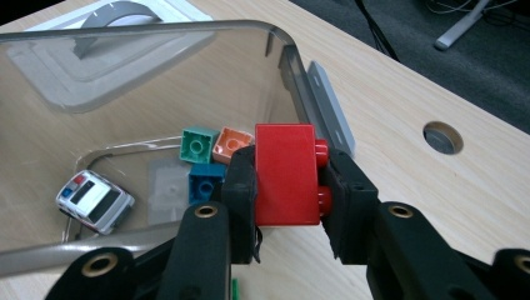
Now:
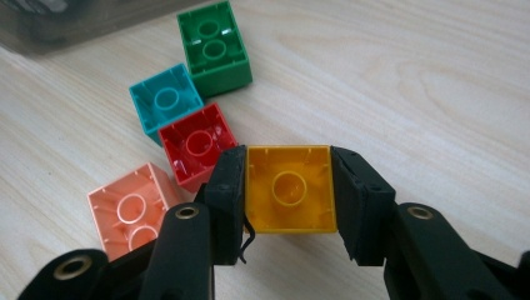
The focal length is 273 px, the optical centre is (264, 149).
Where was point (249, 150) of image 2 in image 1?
on the gripper
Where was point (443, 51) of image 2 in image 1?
out of view
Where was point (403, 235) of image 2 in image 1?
on the gripper
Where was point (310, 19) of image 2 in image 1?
[294, 281]
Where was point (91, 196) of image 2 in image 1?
out of view
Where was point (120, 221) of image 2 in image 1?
out of view
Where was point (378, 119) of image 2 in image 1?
out of view
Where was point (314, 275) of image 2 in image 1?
out of view
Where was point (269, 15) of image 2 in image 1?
[264, 269]
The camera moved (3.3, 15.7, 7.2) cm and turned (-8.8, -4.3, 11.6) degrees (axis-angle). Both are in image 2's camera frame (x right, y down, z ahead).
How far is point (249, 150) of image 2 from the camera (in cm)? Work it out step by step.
In image 1: it moves with the camera, so can't triangulate
Depth: about 9.5 cm
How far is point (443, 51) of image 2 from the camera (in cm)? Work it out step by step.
In image 1: out of view, so can't triangulate
Depth: about 16.2 cm
